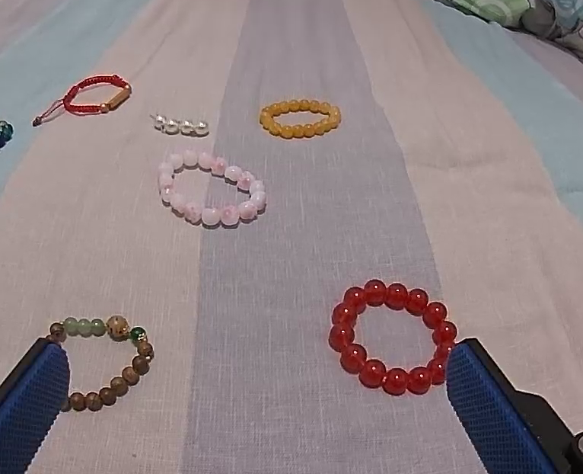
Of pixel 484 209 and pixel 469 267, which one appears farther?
pixel 484 209

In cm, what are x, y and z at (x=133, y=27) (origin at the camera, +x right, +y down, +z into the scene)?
(-20.1, -26.8, 53.6)

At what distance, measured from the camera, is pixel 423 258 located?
0.977 feet

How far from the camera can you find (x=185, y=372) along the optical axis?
0.744 feet

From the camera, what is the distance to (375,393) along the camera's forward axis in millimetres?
230

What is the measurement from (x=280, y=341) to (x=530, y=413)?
174 mm

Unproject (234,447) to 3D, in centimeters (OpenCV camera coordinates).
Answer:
(-2.6, 9.9, 20.3)

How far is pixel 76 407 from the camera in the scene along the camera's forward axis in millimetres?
201

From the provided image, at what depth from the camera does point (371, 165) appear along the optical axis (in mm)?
360

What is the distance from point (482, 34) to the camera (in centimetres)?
67.3

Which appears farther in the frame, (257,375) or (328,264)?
(328,264)

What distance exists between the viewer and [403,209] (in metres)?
0.329

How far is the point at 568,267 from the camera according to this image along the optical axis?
0.995 feet

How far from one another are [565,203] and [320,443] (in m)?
0.294

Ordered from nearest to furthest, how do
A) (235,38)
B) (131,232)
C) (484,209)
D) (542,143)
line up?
(131,232), (484,209), (542,143), (235,38)

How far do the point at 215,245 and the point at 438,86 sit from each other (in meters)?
0.335

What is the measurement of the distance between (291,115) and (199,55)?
160 millimetres

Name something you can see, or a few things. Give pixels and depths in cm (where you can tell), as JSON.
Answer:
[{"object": "wooden bead bracelet", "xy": [106, 363]}, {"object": "striped bedspread", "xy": [326, 40], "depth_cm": 54.9}, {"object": "red bead bracelet", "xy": [393, 337]}]
